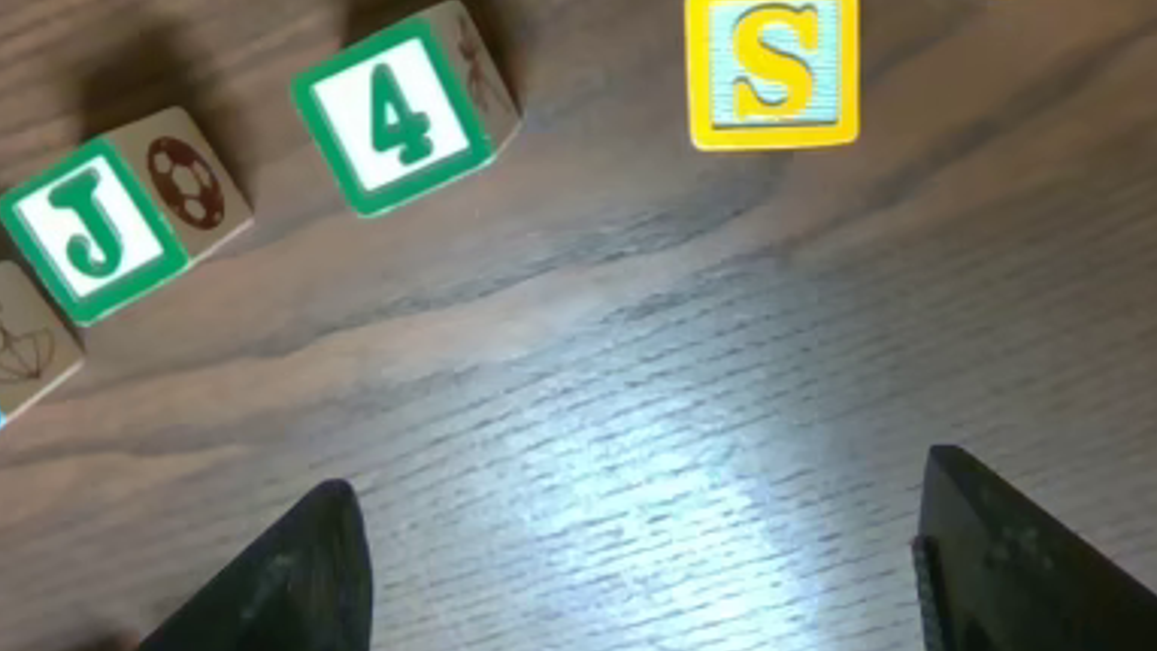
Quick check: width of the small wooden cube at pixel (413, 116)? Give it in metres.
Maybe 0.037 m.
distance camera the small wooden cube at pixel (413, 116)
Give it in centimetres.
The depth is 18.1 cm.
